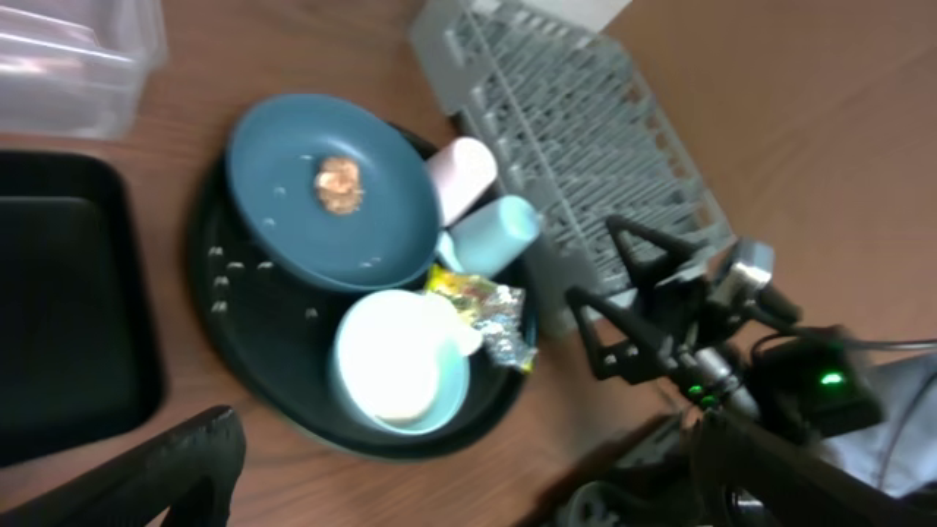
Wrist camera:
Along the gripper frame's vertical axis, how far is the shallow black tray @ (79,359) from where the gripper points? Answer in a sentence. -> The TCP, moving up or down in gripper coordinates to center on the shallow black tray @ (79,359), needs to go 11.0 centimeters down.
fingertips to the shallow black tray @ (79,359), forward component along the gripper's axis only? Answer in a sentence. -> Depth-wise, along the approach, the shallow black tray @ (79,359) lies in front of the fingers by 16.6 centimeters.
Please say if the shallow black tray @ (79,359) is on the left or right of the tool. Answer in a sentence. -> Aligning the TCP with the shallow black tray @ (79,359) requires a shift to the left.
